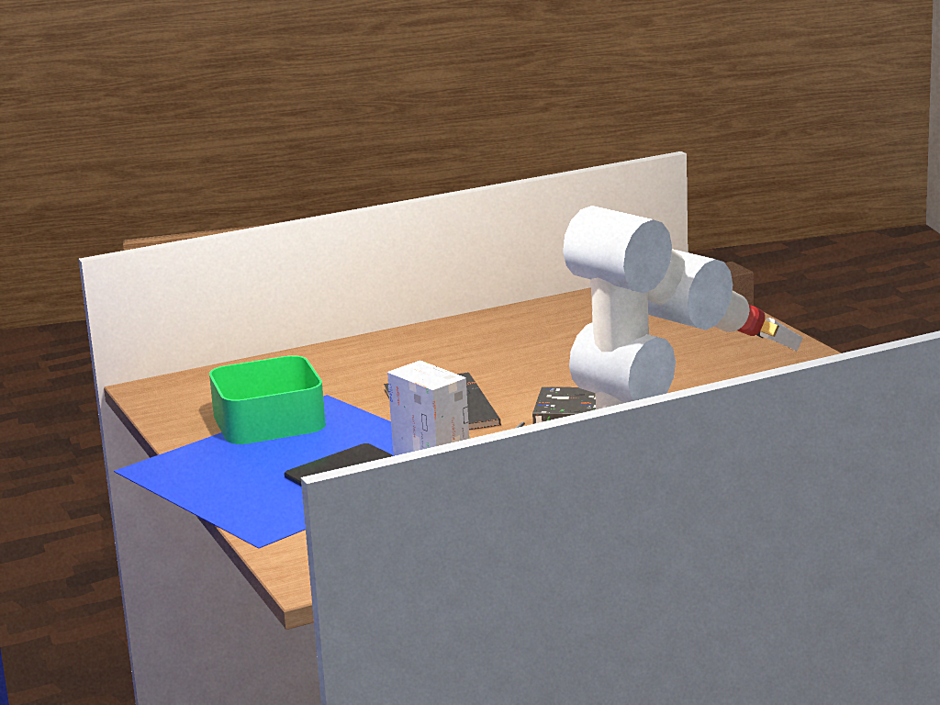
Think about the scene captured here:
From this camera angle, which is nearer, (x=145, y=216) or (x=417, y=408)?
(x=417, y=408)

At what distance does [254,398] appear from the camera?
2.995 m

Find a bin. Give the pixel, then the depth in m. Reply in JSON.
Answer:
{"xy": [269, 408], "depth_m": 3.007}

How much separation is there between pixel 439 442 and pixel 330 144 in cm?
353.8

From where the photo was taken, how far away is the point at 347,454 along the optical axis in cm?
293.6

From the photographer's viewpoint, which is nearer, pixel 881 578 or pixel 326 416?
pixel 881 578

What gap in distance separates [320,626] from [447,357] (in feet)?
3.379

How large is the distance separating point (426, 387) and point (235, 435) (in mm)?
404

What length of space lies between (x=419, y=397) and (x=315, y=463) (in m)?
0.240

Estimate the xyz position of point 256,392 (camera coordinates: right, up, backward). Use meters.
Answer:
(-0.338, -0.063, -3.156)

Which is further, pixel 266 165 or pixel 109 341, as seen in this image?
pixel 266 165

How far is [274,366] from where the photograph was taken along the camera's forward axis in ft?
10.338

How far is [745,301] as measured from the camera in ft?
9.287

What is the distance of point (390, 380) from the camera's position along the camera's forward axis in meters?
2.806

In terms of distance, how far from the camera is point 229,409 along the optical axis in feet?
9.837

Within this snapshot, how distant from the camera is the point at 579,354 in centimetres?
269.3

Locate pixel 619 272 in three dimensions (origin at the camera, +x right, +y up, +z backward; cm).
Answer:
(19.4, 10.4, -258.7)

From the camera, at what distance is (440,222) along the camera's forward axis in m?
3.439
